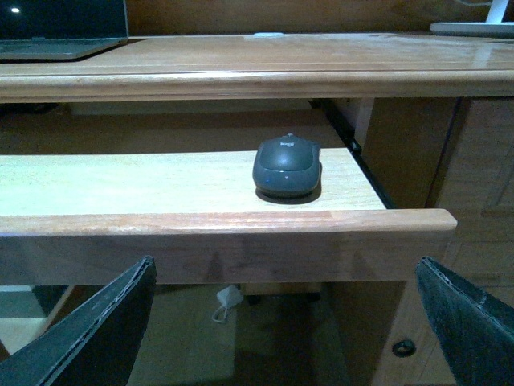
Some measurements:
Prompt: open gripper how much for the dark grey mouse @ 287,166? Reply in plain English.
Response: The real-world width of the dark grey mouse @ 287,166 is close to 5.7 cm.

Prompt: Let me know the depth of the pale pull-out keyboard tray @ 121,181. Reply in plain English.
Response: Looking through the camera, the pale pull-out keyboard tray @ 121,181 is about 30.1 cm away.

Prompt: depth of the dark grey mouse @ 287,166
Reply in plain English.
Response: The z-distance from the camera to the dark grey mouse @ 287,166 is 25.3 cm.

